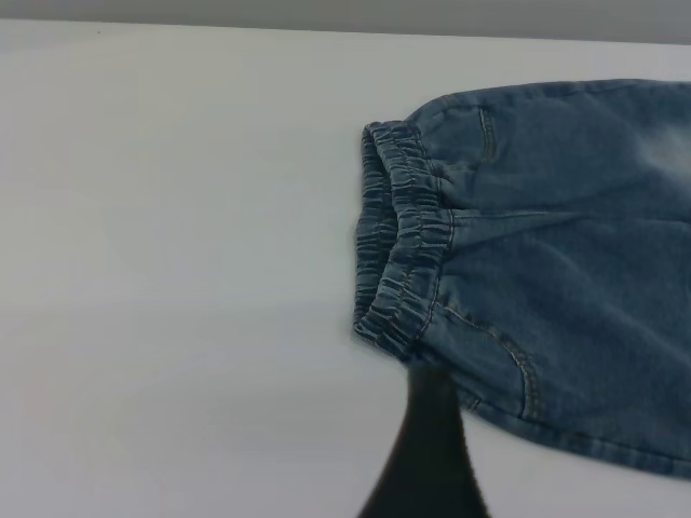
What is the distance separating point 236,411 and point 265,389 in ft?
0.08

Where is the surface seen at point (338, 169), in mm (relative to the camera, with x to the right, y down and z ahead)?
(-13, -85, 573)

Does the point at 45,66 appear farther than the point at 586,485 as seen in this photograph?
Yes

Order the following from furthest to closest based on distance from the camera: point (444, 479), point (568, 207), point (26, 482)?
point (568, 207) > point (26, 482) > point (444, 479)

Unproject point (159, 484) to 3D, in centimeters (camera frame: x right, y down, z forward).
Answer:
(-11.7, 13.2, 40.4)

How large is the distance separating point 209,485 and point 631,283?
0.34 meters

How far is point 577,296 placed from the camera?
49.2 centimetres

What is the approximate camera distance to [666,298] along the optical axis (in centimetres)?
50.3

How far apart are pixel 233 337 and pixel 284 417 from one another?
0.07 meters

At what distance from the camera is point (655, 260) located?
0.52 meters

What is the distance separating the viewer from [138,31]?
0.67 metres

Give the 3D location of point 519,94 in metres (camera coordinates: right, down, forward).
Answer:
(0.161, -0.167, 0.641)

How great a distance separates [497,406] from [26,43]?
55.9cm

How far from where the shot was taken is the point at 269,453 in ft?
1.37

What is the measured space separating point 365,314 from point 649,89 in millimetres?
395

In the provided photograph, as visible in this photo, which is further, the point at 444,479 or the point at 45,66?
the point at 45,66

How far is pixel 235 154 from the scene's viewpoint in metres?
0.58

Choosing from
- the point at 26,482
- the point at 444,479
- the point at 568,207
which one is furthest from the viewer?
the point at 568,207

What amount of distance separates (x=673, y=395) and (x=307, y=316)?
0.841 feet

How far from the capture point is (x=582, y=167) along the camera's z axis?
579 mm

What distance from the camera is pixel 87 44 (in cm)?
65.6

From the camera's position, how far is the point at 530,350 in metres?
0.47

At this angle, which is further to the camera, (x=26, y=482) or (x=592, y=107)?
(x=592, y=107)
